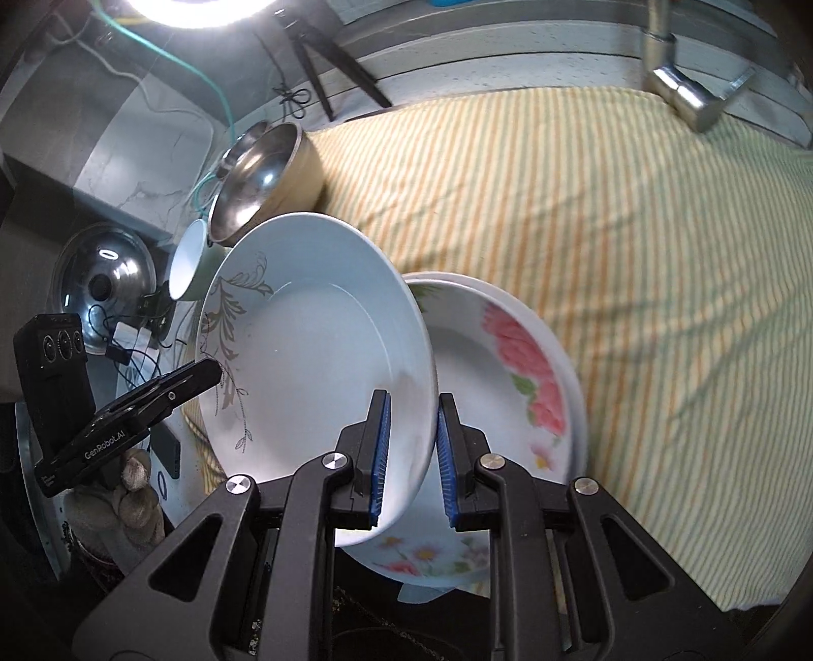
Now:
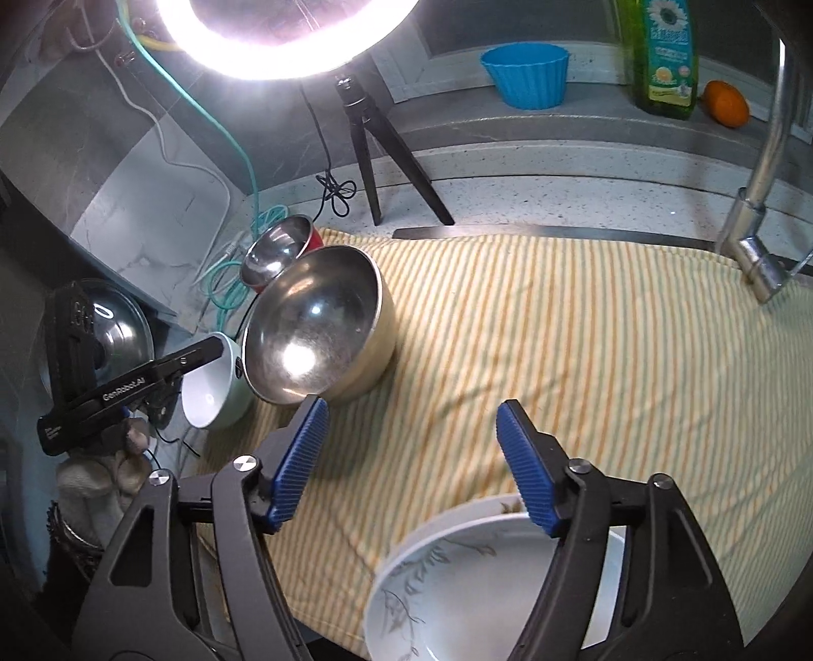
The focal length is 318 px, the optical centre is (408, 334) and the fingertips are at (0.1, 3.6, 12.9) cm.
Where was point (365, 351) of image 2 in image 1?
[283, 181]
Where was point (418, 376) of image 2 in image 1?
[341, 210]
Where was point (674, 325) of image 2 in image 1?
[581, 142]
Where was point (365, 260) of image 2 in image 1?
[293, 126]
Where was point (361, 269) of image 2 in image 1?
[290, 135]
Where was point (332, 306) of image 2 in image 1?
[276, 172]
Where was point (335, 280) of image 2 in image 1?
[276, 153]
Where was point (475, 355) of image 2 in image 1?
[386, 185]
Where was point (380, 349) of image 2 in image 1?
[301, 182]
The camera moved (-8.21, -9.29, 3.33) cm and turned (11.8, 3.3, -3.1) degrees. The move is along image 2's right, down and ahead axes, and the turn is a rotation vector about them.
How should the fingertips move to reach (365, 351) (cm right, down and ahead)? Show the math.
Same point in image 1: (283, 181)
Lens distortion: too large to triangulate
Estimated depth ≈ 20.1 cm
Right of the camera = (x − centre x) × depth / focal length = (365 − 408) × 20.1 / 318 = -2.7 cm
Down from the camera = (y − centre y) × depth / focal length = (351 − 334) × 20.1 / 318 = 1.1 cm
Offset = (right, down, depth) − fingertips = (-2.7, 1.1, 20.1) − (0.1, 3.6, 12.9) = (-2.8, -2.5, 7.2) cm
Would closing now pinch that exact spot? no
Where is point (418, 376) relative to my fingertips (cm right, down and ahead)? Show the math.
Same point in image 1: (341, 210)
Lens distortion: too large to triangulate
Estimated depth ≈ 25.7 cm
Right of the camera = (x − centre x) × depth / focal length = (418 − 408) × 25.7 / 318 = 0.8 cm
Down from the camera = (y − centre y) × depth / focal length = (376 − 334) × 25.7 / 318 = 3.4 cm
Offset = (right, down, depth) − fingertips = (0.8, 3.4, 25.7) − (0.1, 3.6, 12.9) = (0.7, -0.2, 12.8) cm
Would closing now pinch that exact spot? no
